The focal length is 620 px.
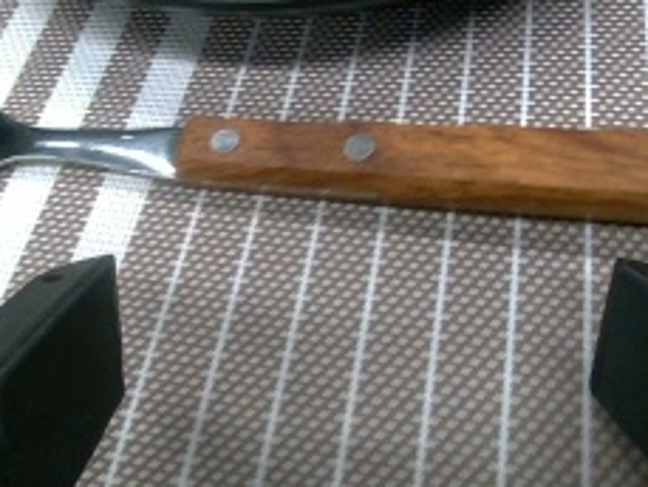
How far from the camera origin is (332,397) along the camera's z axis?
0.11m

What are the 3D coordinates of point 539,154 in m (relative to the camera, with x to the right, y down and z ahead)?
(0.038, -0.016, 0.111)

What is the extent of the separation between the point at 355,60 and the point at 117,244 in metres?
0.07

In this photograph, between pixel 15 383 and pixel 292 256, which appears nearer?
pixel 15 383

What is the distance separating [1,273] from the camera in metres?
0.12

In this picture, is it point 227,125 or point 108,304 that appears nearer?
point 108,304

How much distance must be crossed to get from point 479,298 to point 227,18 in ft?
0.31

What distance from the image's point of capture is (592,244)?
0.12 m

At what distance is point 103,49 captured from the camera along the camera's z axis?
15.3cm

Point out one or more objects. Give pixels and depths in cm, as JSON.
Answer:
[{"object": "fork", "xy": [448, 174], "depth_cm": 11.2}]

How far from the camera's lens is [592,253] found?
0.12 m

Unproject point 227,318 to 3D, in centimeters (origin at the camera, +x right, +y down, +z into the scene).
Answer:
(-1.8, 1.4, 11.5)

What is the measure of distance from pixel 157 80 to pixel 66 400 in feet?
0.30

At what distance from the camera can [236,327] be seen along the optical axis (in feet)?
0.37

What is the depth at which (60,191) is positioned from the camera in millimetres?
133

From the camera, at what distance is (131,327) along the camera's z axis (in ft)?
0.38

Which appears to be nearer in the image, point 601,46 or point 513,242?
point 513,242

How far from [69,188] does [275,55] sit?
57 mm
